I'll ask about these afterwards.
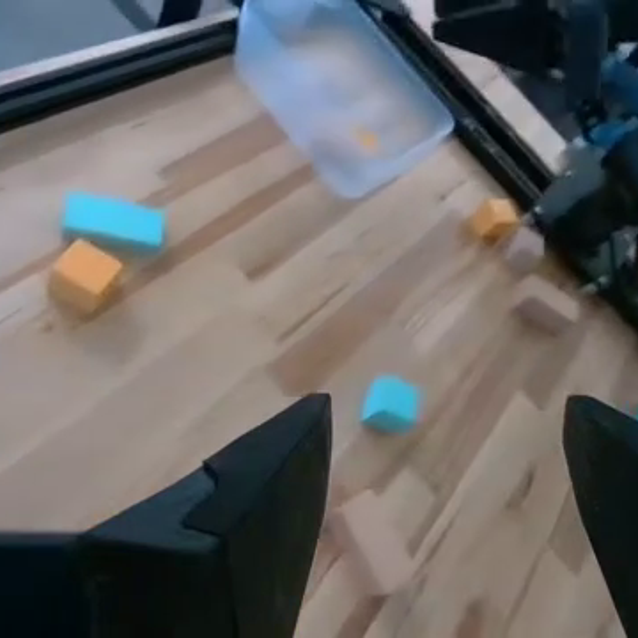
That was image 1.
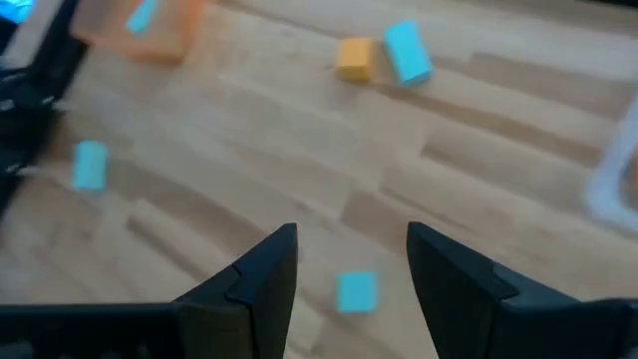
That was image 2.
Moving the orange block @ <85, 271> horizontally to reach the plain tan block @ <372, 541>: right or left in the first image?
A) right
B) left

A) right

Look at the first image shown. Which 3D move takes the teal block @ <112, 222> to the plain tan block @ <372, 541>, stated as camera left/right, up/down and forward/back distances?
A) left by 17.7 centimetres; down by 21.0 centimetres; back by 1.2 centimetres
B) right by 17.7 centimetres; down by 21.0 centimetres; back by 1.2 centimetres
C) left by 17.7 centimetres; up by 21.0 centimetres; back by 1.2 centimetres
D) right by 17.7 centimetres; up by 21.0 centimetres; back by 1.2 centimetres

B) right by 17.7 centimetres; down by 21.0 centimetres; back by 1.2 centimetres

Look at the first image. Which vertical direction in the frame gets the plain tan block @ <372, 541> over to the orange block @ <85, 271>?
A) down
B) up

B) up

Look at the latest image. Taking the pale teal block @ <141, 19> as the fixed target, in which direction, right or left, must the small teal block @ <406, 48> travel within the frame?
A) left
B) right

A) left

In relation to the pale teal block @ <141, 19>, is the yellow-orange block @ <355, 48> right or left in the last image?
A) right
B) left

A) right

